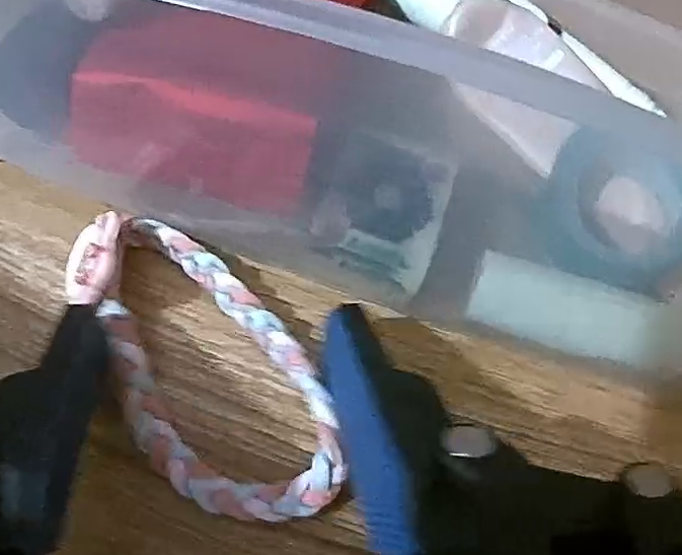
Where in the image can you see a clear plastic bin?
[423,106]

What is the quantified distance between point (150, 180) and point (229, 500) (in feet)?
0.218

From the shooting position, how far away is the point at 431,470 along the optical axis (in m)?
0.081

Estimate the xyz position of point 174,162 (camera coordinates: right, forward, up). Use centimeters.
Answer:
(-3.1, 11.4, 2.1)

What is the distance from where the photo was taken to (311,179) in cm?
10.5

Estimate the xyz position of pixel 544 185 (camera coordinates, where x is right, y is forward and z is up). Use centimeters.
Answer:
(3.0, 8.7, 1.2)

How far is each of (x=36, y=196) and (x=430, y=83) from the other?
0.108 meters

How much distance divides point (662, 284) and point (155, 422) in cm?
9.7

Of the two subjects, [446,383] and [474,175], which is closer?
[474,175]

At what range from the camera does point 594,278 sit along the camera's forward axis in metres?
0.106

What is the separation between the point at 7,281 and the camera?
128 mm

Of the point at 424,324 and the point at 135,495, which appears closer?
the point at 135,495

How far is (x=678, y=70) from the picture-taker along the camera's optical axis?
0.633 feet

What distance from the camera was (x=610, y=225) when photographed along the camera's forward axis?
91mm

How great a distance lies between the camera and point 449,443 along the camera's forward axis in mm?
85

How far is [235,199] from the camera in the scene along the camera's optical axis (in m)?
0.119

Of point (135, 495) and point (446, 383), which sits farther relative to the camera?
point (446, 383)

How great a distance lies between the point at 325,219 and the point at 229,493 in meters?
0.055
